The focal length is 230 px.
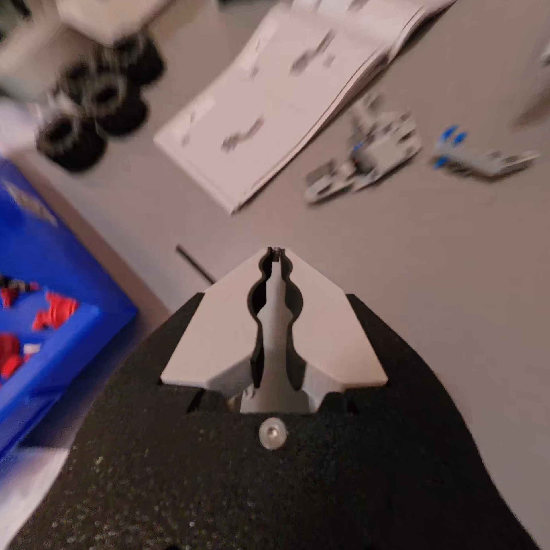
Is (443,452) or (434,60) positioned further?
(434,60)

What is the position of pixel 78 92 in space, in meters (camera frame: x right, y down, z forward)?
(-0.199, -0.185, 0.235)

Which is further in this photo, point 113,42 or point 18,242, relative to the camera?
point 113,42

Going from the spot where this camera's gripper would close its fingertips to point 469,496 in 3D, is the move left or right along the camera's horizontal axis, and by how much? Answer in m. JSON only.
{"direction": "right", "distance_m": 0.037}

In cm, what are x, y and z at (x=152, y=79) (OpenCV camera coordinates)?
(-13.3, -21.2, 25.1)

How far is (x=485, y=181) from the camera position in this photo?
6.54 inches

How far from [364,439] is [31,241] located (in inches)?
7.50

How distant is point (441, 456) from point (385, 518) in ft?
0.067

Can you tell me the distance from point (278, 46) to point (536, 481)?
36.2 cm

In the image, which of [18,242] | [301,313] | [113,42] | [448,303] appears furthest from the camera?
[113,42]

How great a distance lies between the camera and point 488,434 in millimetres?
128

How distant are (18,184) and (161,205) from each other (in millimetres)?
127

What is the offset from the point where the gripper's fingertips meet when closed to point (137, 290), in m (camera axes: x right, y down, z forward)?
(-0.114, 0.027, 0.038)

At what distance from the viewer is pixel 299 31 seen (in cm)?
21.3

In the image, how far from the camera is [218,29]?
25.8cm

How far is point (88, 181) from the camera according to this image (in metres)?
0.232

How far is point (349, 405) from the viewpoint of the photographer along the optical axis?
0.059 m

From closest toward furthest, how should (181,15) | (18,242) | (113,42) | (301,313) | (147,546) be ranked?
1. (147,546)
2. (301,313)
3. (18,242)
4. (113,42)
5. (181,15)

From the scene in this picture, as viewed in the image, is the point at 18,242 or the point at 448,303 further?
the point at 448,303

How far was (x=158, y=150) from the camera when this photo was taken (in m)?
0.227

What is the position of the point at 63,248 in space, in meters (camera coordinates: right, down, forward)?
(-0.151, -0.019, 0.164)

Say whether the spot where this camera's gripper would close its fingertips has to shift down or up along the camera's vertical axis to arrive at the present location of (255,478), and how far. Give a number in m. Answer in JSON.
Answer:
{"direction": "down", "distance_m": 0.053}

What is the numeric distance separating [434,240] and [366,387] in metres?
0.142

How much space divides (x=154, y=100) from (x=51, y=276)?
0.746 ft

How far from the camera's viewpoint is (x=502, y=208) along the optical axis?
0.523 ft

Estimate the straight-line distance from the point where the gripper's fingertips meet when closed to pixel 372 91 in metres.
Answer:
0.177

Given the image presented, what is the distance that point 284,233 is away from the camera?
182mm
